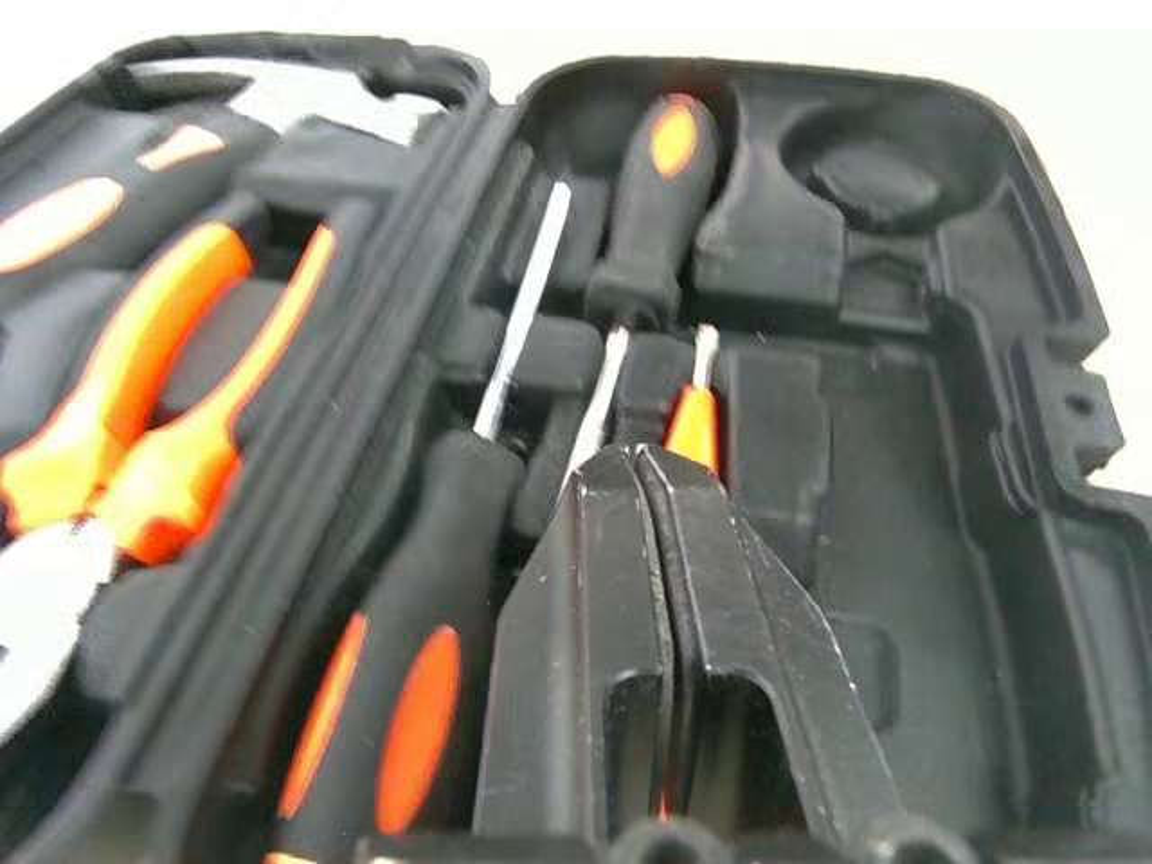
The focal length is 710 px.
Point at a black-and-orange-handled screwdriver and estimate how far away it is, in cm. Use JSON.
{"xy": [674, 148], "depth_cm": 19.2}
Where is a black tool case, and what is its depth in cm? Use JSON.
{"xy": [902, 639], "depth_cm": 13.0}
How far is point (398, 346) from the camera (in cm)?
14.7
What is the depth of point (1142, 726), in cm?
10.2
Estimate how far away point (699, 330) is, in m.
0.177
